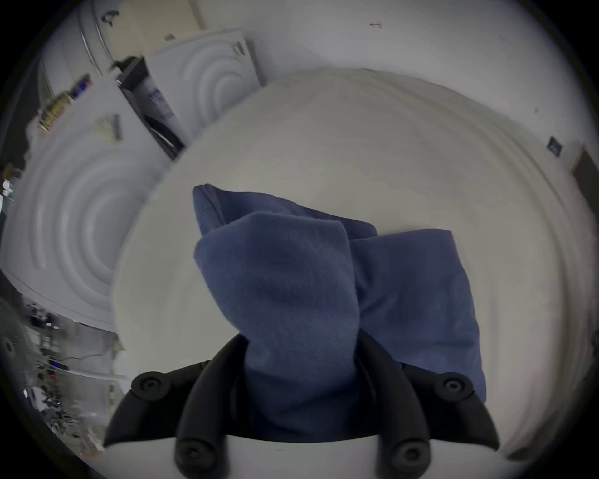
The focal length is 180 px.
Taking 0.11 metres as the threshold, is point 352,373 beyond it from the camera? (Y/N)
N

From where this photo was taken, how far away is point 349,200?
Somewhere near 0.185 metres.

Let me know whether point 384,265 is farther from the camera than 0.1 metres. (Y/N)
Y

